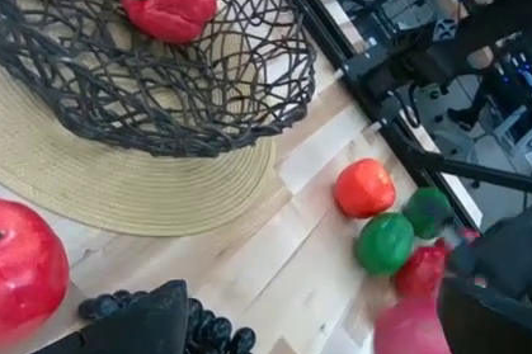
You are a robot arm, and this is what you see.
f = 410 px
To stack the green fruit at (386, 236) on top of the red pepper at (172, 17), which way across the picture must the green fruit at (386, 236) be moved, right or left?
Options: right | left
left
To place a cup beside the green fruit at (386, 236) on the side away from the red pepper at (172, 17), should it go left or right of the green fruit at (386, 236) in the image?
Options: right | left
right
